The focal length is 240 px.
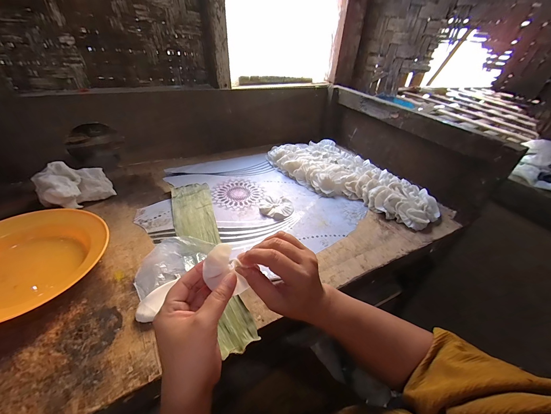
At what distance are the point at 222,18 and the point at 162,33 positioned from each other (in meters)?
0.185

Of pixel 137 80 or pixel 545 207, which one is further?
pixel 137 80

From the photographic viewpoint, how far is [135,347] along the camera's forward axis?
0.299m

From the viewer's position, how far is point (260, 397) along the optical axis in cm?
50.2

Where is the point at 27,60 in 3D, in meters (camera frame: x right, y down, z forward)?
(-0.605, -0.357, 0.585)

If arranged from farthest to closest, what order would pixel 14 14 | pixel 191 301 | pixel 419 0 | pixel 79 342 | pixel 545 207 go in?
pixel 419 0, pixel 14 14, pixel 545 207, pixel 79 342, pixel 191 301

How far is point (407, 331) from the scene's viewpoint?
0.313m

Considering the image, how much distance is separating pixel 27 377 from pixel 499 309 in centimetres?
87.3

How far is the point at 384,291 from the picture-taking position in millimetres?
734

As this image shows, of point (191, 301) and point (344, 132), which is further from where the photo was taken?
point (344, 132)

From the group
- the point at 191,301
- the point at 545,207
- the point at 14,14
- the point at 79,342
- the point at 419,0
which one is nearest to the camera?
the point at 191,301

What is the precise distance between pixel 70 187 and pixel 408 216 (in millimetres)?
688

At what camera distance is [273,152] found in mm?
708

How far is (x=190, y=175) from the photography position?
2.040 ft

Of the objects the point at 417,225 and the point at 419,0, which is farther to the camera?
the point at 419,0

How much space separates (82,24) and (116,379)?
784 mm

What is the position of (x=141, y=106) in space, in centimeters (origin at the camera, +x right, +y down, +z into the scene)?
(-32.6, -24.5, 58.5)

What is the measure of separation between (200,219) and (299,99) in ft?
1.760

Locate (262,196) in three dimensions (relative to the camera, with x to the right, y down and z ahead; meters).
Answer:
(-0.032, -0.025, 0.575)

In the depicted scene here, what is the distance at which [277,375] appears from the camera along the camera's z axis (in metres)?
0.521

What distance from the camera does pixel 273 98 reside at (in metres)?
0.759

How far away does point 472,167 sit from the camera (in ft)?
1.567

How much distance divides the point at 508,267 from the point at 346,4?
875mm
